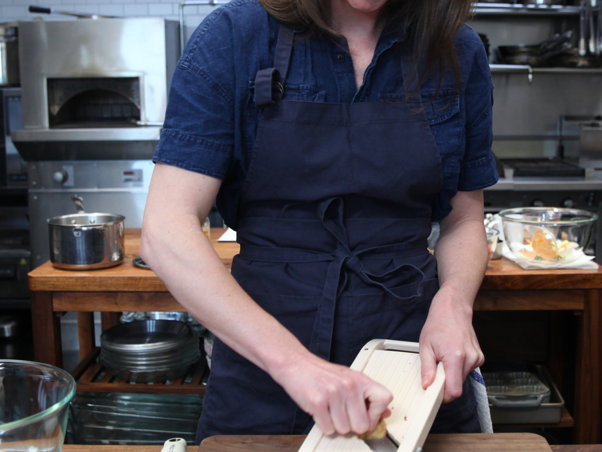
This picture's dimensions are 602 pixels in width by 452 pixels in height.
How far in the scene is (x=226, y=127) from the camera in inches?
51.0

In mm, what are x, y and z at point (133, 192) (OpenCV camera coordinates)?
(-973, -196, 4632)

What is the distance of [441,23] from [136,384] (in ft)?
5.58

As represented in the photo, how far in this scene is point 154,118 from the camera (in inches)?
185

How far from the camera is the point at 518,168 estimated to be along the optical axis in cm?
464

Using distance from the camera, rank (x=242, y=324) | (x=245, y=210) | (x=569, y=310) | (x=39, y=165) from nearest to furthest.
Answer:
(x=242, y=324)
(x=245, y=210)
(x=569, y=310)
(x=39, y=165)

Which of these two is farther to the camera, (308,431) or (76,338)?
(76,338)

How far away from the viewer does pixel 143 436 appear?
2.54 meters

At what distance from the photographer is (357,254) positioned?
53.4 inches

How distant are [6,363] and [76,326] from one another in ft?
12.2

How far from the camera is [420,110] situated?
4.51 feet

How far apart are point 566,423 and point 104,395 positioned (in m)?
1.55

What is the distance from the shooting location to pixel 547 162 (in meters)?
4.94

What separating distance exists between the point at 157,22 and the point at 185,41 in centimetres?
65

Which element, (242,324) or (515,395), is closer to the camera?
(242,324)

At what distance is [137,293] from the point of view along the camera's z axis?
2521 mm

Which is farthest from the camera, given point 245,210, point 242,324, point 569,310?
point 569,310

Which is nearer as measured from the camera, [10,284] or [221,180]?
[221,180]

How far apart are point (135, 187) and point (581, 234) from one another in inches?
108

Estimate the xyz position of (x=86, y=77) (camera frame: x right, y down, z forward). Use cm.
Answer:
(-126, -88, 468)

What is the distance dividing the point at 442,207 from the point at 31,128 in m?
3.72

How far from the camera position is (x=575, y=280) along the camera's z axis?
250cm

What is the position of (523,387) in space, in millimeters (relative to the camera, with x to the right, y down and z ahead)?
(760, 549, 2680)
